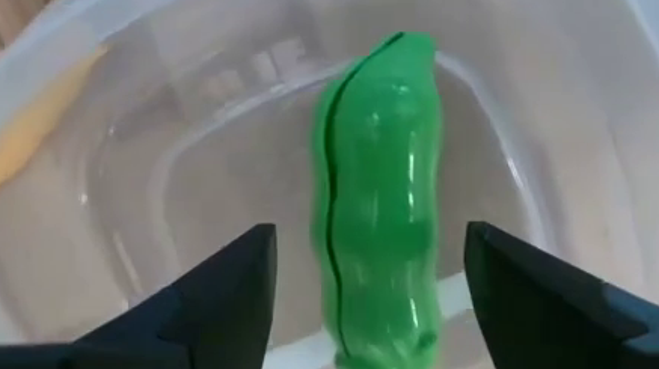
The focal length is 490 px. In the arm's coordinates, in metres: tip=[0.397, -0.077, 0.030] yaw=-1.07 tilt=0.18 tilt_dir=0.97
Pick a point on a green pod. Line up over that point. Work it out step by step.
Green pod: at (377, 226)
Spot straight below the gripper: (376, 244)
Offset right in the image ~ 0.000 m
Offset up in the image ~ 0.004 m
Image right, in the arm's axes = (cos(yaw), sin(yaw)) = (cos(-1.07), sin(-1.07)) = (0.480, -0.877)
Image up, in the arm's axes = (-sin(yaw), cos(yaw)) = (0.877, 0.480)
Move = offset right * image right + offset up * image up = 0.000 * (0.480, -0.877) + 0.004 * (0.877, 0.480) = (0.004, 0.002) m
Goal = tip + move = (0.397, -0.077) + (0.004, 0.002) = (0.401, -0.075) m
Length of the move = sqrt(0.004**2 + 0.002**2) = 0.004 m
Lined up to begin with (within 0.02 m)? 0.004 < 0.02, so yes
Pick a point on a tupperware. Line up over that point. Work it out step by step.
Tupperware: at (623, 67)
Spot straight below the gripper: (376, 244)
Offset right in the image ~ 0.065 m
Offset up in the image ~ 0.039 m
Image right, in the arm's axes = (cos(yaw), sin(yaw)) = (cos(-1.07), sin(-1.07)) = (0.480, -0.877)
Image up, in the arm's axes = (-sin(yaw), cos(yaw)) = (0.877, 0.480)
Move = offset right * image right + offset up * image up = 0.065 * (0.480, -0.877) + 0.039 * (0.877, 0.480) = (0.065, -0.038) m
Goal = tip + move = (0.397, -0.077) + (0.065, -0.038) = (0.462, -0.115) m
Length of the move = sqrt(0.065**2 + (-0.038)**2) = 0.075 m
Lined up to begin with (within 0.02 m)? 0.075 >= 0.02, so no
